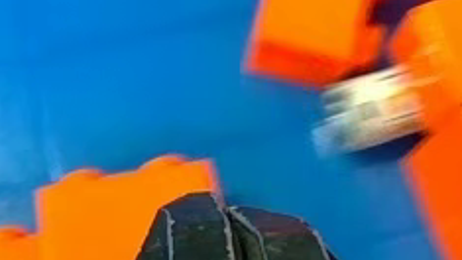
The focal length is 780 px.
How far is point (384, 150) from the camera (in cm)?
15.1
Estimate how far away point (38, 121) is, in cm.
15.3
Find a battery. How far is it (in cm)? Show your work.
Location: (374, 107)
Opposite edges: (353, 77), (375, 149)
Apparent size = sqrt((375 - 353)^2 + (149 - 77)^2) = 75 px
True size ≈ 1.3 cm
Depth = focal length * true size / apparent size = 780 * 1.3 / 75 = 13.5 cm
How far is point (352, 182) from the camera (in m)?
0.149
